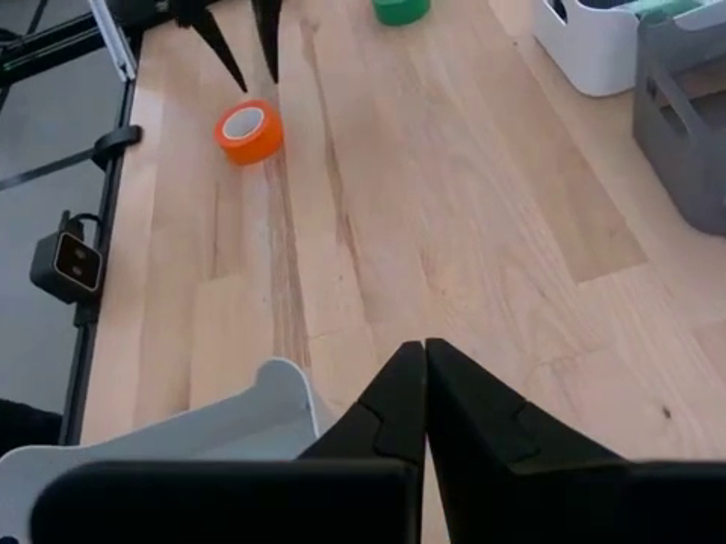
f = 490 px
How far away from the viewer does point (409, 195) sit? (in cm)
about 39.7 cm
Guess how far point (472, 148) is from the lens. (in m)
about 0.403 m
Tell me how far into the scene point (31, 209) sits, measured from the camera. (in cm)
about 207.3 cm
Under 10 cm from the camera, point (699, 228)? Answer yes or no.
no
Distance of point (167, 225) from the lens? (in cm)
about 46.3 cm
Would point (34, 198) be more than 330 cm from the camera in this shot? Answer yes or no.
no
